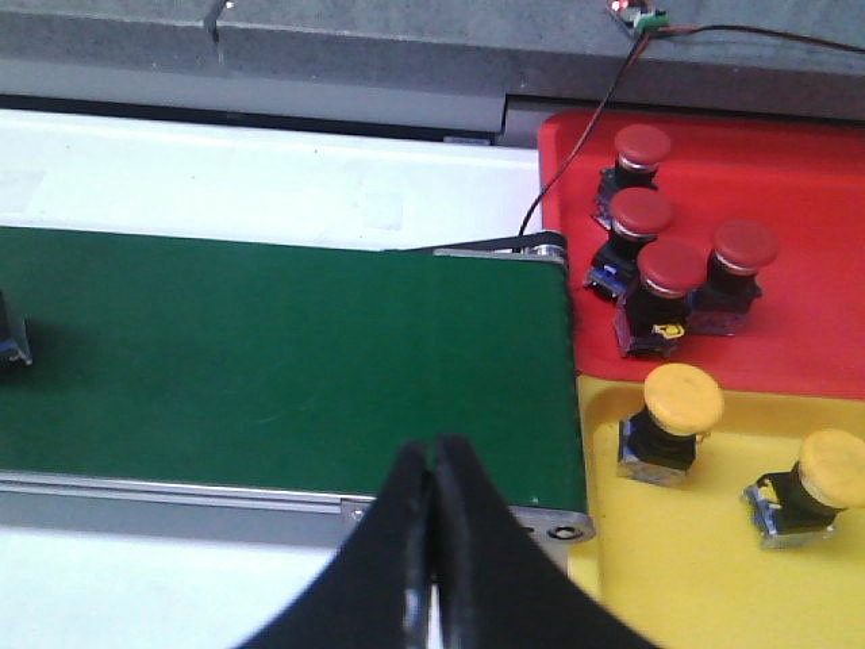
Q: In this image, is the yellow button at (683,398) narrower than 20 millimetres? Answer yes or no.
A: no
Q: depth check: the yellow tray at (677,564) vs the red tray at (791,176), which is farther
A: the red tray
